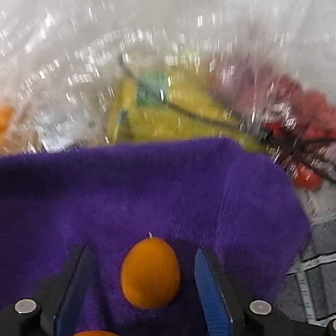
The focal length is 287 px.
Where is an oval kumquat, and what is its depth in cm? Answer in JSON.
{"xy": [150, 273], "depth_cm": 14.0}
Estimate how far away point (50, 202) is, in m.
0.216
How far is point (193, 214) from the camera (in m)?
0.186
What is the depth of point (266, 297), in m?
0.116
